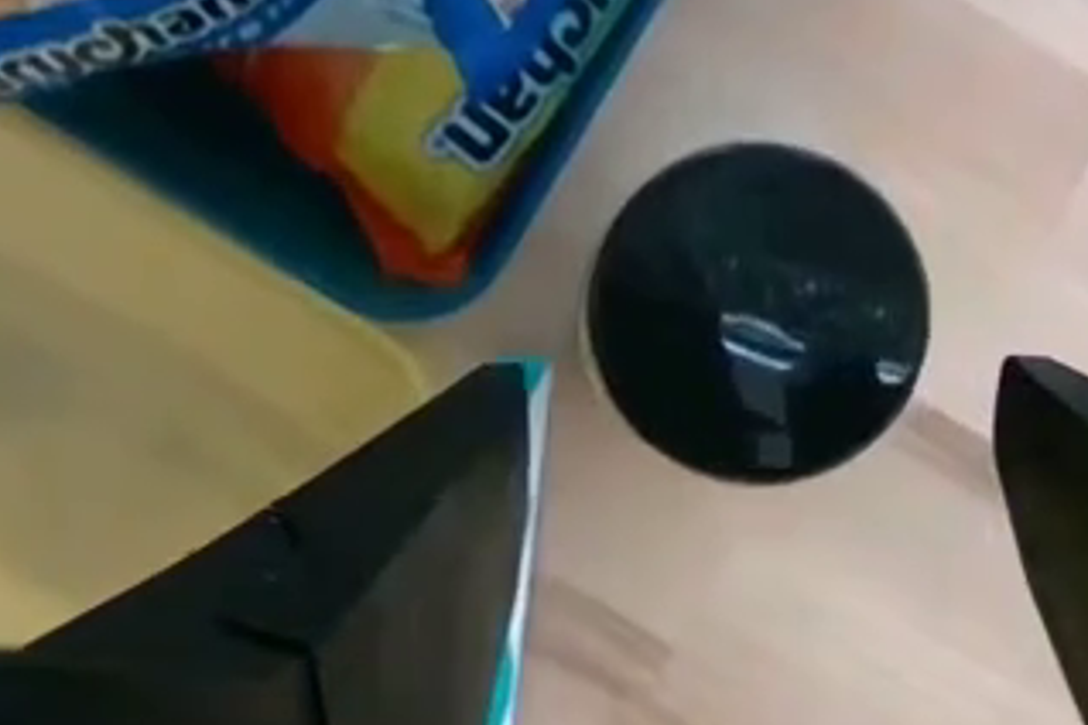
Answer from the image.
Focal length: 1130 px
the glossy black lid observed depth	145 mm
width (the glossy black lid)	44 mm
